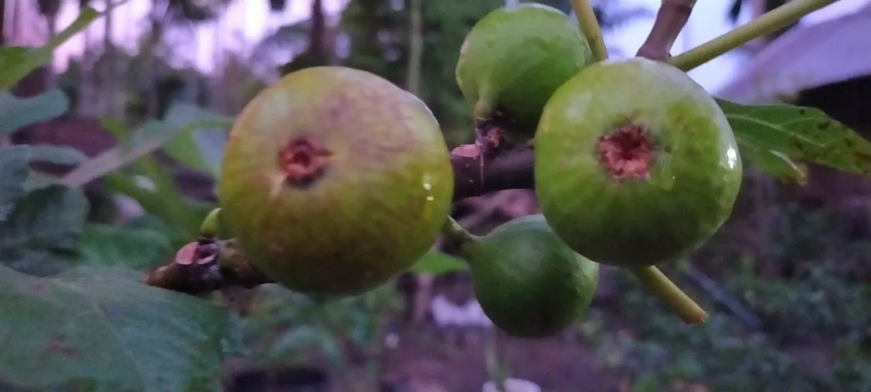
| nearer of the unripe fig at 335,181 and the tree branch at 239,273 | The unripe fig |
| required jaw opening for the unripe fig at 335,181 | 4 cm |
| Distance (the unripe fig at 335,181, the tree branch at 239,273) | 4 cm |
